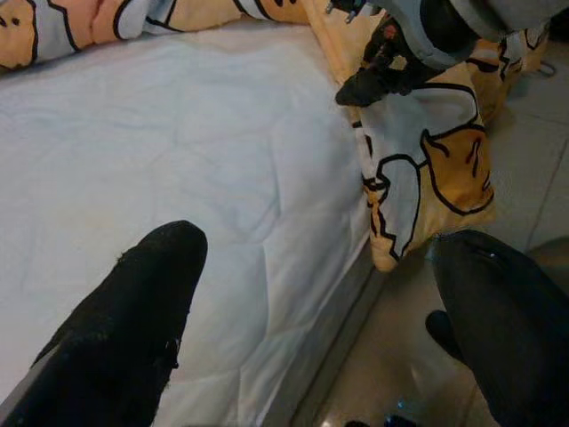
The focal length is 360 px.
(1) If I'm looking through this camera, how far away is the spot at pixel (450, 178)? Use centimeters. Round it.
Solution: 44 cm
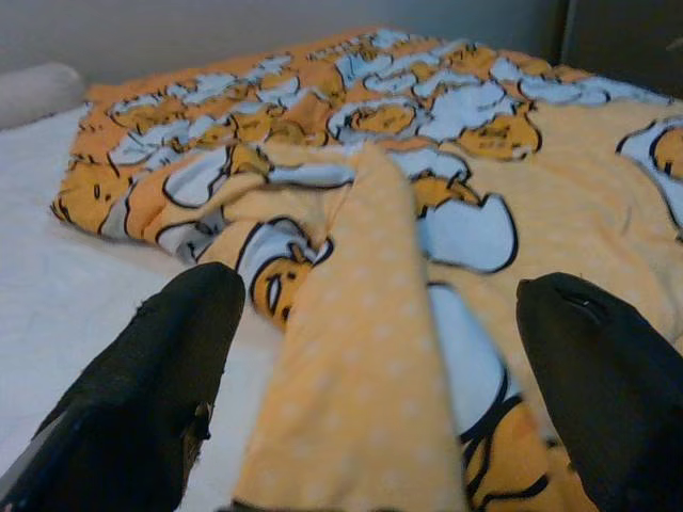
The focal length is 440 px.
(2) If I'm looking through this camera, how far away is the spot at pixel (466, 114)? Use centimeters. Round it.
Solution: 65 cm
